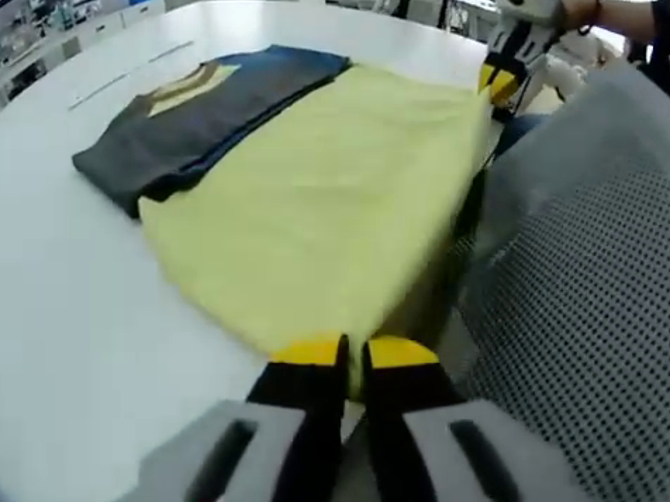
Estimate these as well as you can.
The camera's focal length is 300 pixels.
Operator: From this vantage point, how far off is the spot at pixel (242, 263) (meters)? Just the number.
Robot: 0.167
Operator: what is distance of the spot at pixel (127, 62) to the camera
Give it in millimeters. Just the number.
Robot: 406
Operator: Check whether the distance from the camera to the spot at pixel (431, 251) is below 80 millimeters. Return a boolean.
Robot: false
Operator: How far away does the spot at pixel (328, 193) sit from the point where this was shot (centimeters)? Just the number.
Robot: 19.2
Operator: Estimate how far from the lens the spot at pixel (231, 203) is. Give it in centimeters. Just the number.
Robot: 19.6
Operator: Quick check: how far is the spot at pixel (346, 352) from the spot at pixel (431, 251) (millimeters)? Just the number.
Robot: 70
